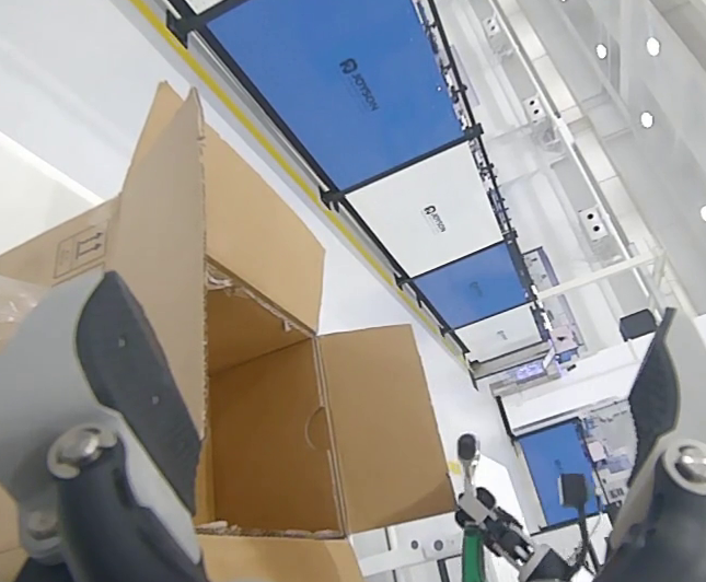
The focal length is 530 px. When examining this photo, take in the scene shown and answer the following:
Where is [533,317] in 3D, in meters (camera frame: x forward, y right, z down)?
(5.692, 2.016, 0.300)

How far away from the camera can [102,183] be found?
167.1 centimetres

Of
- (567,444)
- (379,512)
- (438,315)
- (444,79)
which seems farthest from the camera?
(567,444)

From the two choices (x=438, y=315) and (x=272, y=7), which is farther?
(x=438, y=315)

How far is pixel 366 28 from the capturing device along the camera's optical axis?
258.9 centimetres

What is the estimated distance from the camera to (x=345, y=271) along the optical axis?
3.564 meters

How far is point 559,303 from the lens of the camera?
6909mm

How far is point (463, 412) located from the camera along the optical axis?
5.247m

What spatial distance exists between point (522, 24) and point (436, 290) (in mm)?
4774

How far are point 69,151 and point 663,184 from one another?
7498mm

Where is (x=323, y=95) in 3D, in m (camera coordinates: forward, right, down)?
(2.895, -0.160, -1.082)

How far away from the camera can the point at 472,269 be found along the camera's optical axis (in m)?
4.698

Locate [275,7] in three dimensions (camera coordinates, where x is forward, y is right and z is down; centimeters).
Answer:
(242.9, -36.2, -132.3)

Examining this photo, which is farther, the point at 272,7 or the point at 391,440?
the point at 272,7

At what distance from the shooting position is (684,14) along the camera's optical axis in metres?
5.794

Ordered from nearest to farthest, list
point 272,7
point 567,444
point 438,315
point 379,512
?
point 379,512 < point 272,7 < point 438,315 < point 567,444

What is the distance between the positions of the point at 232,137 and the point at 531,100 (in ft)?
18.763

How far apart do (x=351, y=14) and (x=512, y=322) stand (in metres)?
4.048

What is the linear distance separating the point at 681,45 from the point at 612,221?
2.339 m

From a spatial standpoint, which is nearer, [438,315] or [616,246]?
[438,315]

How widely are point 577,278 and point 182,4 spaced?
19.694 feet

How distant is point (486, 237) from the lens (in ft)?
14.229

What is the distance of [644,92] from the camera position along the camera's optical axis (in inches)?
269.54
